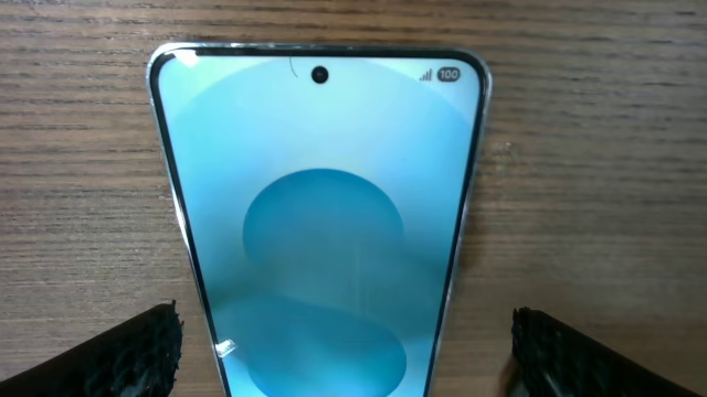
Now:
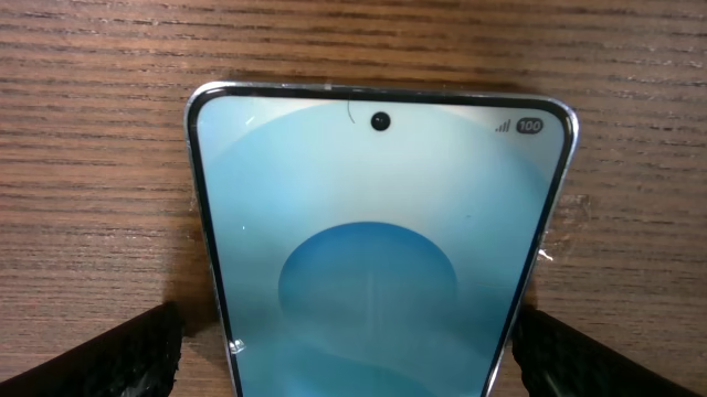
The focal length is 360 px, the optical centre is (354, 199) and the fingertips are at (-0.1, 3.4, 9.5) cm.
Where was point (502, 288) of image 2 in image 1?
[444, 228]
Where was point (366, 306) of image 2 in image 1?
[324, 247]
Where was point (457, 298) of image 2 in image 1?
[404, 237]
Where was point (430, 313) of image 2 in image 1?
[383, 254]
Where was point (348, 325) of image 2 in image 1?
[309, 268]
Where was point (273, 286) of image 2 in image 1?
[238, 234]
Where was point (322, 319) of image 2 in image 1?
[284, 263]
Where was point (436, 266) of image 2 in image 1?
[382, 208]
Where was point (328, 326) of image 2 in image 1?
[291, 271]
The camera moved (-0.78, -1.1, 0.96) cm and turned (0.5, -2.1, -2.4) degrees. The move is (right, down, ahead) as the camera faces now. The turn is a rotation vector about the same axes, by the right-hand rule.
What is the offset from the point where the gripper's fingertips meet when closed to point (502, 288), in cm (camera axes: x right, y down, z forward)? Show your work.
Match in image 1: (444, 228)
Lens distortion: small
Corrected for the turn = (444, 228) rotated by (-0.5, 2.1, 2.4) degrees = (457, 236)
Shift in y = 236 - 288 = -52 px
Pixels from centre = 236 - 199 = 37 px
Depth = (focal length * move down - pixels from centre * move ahead) / shift = (360 * (-1.1) - 37 * 0.96) / (-52) = (-396 - 35.52) / (-52) = -431.52 / (-52) = 8.3 cm
Right of the camera = (x - centre x) * depth / focal length = (502 - 354) * 8.3 / 360 = 3.4 cm
Down from the camera = (y - centre y) * depth / focal length = (288 - 199) * 8.3 / 360 = 2.1 cm
From the fingertips = (right, down, depth) - fingertips = (3.4, 2.1, 8.3) - (-0.1, 3.4, 9.5) = (3.5, -1.3, -1.2) cm
Between the fingers? maybe
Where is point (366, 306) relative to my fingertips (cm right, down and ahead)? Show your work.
Match in image 1: (324, 247)
Lens distortion: small
Corrected for the turn = (324, 247) rotated by (-0.5, 2.1, 2.4) degrees = (335, 249)
Shift in y = 249 - 306 = -57 px
Pixels from centre = 249 - 199 = 50 px
Depth = (focal length * move down - pixels from centre * move ahead) / shift = (360 * (-1.1) - 50 * 0.96) / (-57) = (-396 - 48) / (-57) = -444 / (-57) = 7.8 cm
Right of the camera = (x - centre x) * depth / focal length = (366 - 354) * 7.8 / 360 = 0.3 cm
Down from the camera = (y - centre y) * depth / focal length = (306 - 199) * 7.8 / 360 = 2.3 cm
From the fingertips = (right, down, depth) - fingertips = (0.3, 2.3, 7.8) - (-0.1, 3.4, 9.5) = (0.4, -1.1, -1.7) cm
Between the fingers? maybe
